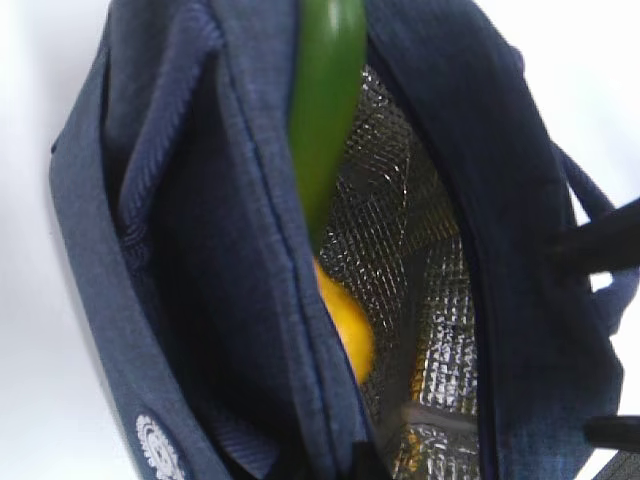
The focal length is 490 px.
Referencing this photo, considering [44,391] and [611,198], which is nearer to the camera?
[44,391]

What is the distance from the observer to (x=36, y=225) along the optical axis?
0.928ft

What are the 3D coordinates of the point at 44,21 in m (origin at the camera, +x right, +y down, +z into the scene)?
(-0.172, -0.126, 0.309)

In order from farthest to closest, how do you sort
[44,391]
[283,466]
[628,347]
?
[628,347]
[44,391]
[283,466]

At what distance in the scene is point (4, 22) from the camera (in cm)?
30.1

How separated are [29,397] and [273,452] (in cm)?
19.9

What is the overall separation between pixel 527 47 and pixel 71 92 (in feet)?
1.286

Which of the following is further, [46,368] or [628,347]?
[628,347]

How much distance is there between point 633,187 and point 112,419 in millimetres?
486

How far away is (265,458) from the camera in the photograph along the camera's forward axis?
130 millimetres

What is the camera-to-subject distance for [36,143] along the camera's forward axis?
0.292m

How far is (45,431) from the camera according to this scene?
0.263 meters

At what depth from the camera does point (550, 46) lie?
0.476 m

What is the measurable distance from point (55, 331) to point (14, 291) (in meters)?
0.031

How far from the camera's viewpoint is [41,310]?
27.5cm

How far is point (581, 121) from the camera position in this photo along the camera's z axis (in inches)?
18.62

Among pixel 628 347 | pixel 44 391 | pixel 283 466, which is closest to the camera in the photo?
pixel 283 466

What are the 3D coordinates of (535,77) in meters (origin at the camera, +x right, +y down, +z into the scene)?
(0.201, -0.136, 0.462)

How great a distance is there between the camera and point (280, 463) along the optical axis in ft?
0.384

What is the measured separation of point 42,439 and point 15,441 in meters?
0.013

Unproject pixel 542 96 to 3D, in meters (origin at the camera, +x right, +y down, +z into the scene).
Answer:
(0.207, -0.118, 0.461)

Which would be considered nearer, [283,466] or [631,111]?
[283,466]

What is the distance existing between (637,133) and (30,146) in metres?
0.534
